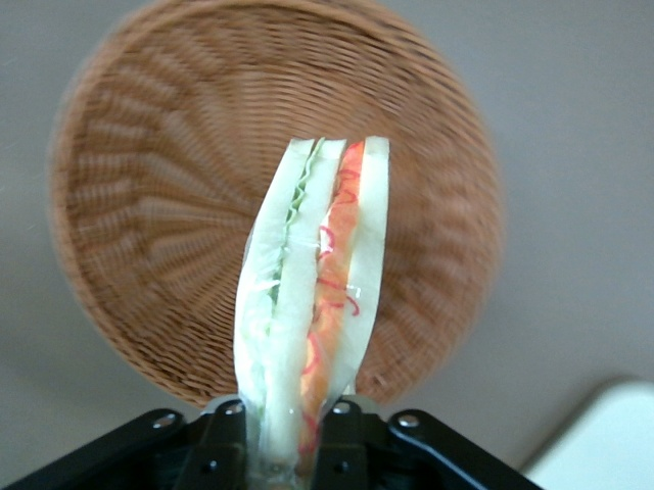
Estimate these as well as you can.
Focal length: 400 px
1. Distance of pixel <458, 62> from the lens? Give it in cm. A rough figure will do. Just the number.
27
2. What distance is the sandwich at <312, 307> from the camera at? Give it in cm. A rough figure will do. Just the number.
12
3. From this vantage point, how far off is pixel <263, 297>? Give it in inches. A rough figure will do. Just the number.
5
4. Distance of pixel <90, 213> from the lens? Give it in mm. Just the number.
278
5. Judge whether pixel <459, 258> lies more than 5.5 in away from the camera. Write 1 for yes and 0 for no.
1
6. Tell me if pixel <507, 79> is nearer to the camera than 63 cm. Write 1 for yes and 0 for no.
1
